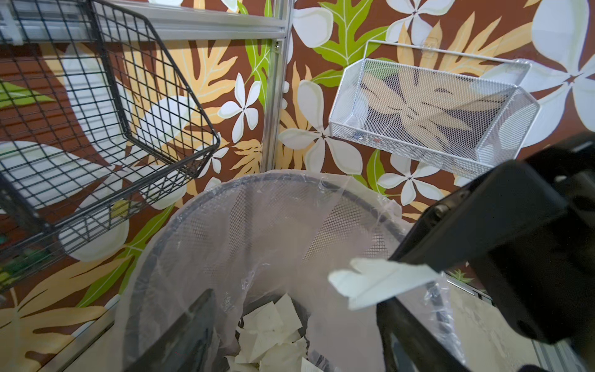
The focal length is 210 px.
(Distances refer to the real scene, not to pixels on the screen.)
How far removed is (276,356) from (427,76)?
51.1 cm

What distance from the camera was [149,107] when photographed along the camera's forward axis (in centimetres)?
29.4

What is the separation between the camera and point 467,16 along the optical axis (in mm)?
330

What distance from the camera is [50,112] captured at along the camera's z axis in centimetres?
21.0

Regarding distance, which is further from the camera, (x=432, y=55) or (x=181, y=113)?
(x=432, y=55)

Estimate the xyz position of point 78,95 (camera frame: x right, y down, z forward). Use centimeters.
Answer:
(-23.2, -8.8, 22.2)

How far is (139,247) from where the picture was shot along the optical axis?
375mm

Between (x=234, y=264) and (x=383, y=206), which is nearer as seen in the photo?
(x=383, y=206)

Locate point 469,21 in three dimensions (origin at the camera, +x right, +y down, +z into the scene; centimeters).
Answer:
(27.6, -24.3, 33.2)

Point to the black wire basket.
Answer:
(97, 129)

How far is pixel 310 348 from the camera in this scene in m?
0.304

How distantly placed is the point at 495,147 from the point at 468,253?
377 millimetres

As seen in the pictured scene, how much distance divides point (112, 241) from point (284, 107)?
17.93 inches

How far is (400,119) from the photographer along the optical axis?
44.5 cm

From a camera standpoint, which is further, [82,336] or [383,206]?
[82,336]

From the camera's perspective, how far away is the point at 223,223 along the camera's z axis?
232mm

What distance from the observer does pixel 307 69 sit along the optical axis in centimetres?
49.8

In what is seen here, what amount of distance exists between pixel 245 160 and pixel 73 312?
0.413 m
